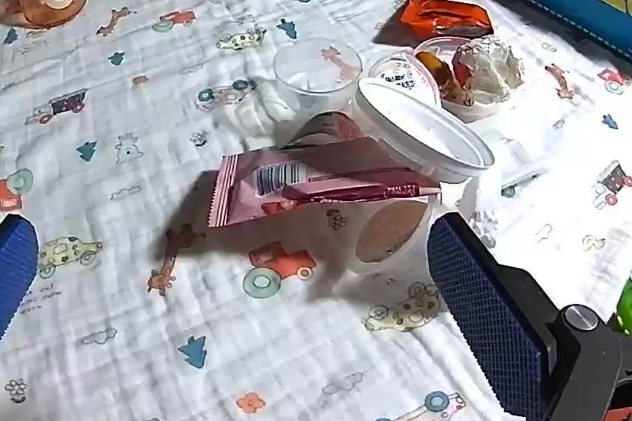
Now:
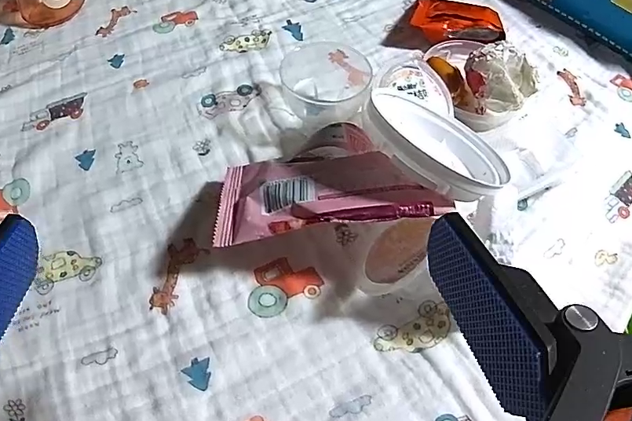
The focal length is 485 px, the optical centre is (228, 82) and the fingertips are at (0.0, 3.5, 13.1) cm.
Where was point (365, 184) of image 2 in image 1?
[355, 168]
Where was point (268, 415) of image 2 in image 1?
[262, 392]
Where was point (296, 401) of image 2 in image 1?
[290, 379]
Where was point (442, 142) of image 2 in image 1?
[430, 130]
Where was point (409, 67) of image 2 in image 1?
[397, 59]
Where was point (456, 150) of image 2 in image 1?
[443, 137]
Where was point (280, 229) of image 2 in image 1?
[273, 210]
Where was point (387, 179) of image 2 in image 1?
[375, 162]
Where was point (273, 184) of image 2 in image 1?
[266, 168]
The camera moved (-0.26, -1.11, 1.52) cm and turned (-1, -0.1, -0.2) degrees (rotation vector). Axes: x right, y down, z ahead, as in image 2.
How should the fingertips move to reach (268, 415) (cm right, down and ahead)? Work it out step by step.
In image 1: (262, 392)
Lens distortion: too large to triangulate
Estimated depth ≈ 20.5 cm
Right of the camera ≈ 2.0 cm
Down from the camera ≈ 17.0 cm
From the fingertips = (right, down, depth) - fingertips = (2.0, 17.0, 20.5) - (0.0, 3.5, 13.1) = (2.0, 13.5, 7.4) cm
Between the fingers? no
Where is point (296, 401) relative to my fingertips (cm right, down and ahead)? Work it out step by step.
In image 1: (290, 379)
Lens distortion: too large to triangulate
Estimated depth ≈ 21.0 cm
Right of the camera ≈ 3.5 cm
Down from the camera ≈ 16.5 cm
From the fingertips = (right, down, depth) - fingertips = (3.5, 16.5, 21.0) - (0.0, 3.5, 13.1) = (3.5, 13.0, 7.9) cm
Between the fingers? no
